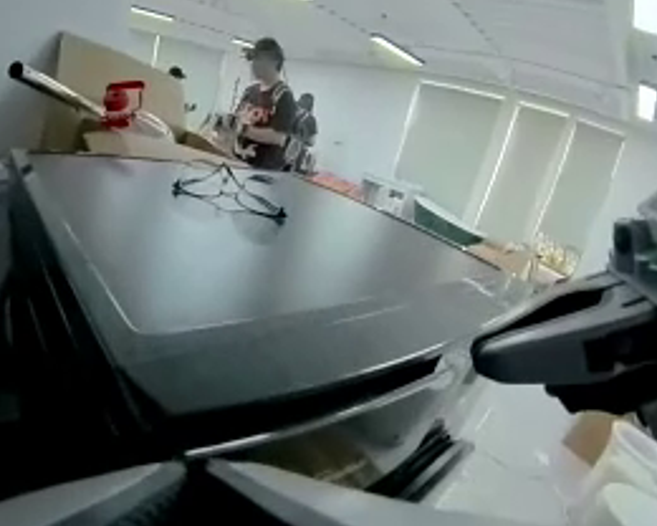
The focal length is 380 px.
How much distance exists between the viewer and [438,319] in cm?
31.3

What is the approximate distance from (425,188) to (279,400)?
668.7 cm

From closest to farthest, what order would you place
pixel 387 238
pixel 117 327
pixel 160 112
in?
pixel 117 327 < pixel 387 238 < pixel 160 112

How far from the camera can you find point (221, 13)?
4.761 meters

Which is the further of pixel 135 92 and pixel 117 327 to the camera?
pixel 135 92

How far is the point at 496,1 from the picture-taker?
344.2cm

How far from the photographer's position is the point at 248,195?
1.664 ft

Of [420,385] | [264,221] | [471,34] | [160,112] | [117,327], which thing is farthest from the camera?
[471,34]

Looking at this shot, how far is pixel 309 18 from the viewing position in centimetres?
503.5

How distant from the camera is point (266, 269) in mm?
298

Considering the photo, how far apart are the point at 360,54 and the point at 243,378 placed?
6.804 meters

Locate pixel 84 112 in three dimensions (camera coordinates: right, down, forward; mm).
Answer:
(-574, -391, 771)

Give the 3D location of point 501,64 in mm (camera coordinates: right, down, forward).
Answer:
(2498, -2656, 5109)

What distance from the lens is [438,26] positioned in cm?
457.3

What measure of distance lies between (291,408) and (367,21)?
232.21 inches

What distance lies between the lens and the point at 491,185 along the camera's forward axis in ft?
20.304

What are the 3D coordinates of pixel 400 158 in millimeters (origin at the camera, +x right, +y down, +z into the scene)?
(1246, -1744, 6594)

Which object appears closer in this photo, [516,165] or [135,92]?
[135,92]

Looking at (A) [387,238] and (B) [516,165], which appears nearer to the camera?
(A) [387,238]

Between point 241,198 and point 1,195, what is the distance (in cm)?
75.5

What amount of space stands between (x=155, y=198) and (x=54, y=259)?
20.0cm

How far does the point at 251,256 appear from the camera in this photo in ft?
1.027

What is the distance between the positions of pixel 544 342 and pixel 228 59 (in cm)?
643.8
